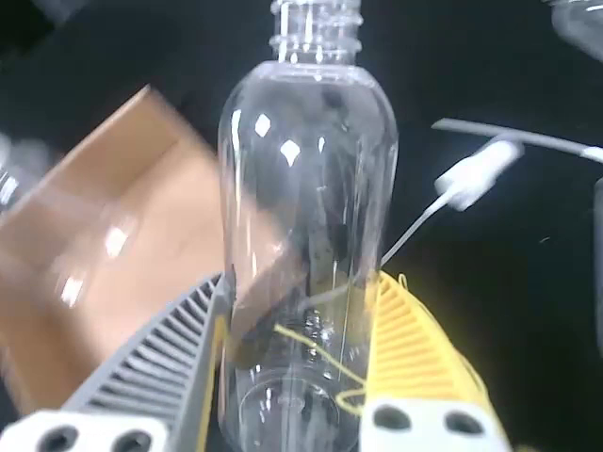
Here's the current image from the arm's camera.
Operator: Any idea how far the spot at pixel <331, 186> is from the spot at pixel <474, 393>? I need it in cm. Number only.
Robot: 5.2
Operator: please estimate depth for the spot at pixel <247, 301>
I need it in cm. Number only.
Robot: 11.0
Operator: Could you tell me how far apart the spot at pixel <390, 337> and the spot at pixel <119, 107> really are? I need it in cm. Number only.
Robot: 37.4
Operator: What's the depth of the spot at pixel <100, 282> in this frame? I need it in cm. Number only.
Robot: 32.7
